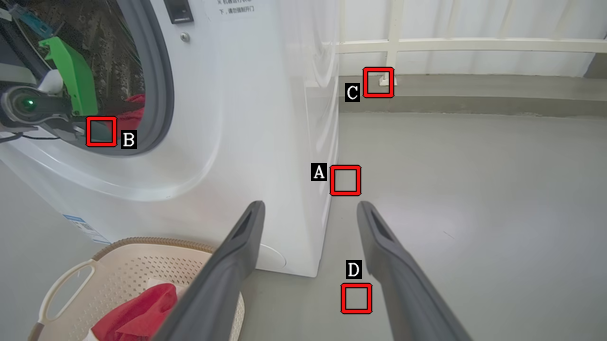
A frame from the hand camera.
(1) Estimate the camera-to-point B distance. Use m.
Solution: 0.35 meters
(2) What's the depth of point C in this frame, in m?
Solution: 1.07 meters
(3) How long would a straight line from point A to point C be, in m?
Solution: 0.63 meters
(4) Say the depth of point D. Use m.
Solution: 0.46 meters
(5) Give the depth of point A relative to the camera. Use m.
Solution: 0.72 meters
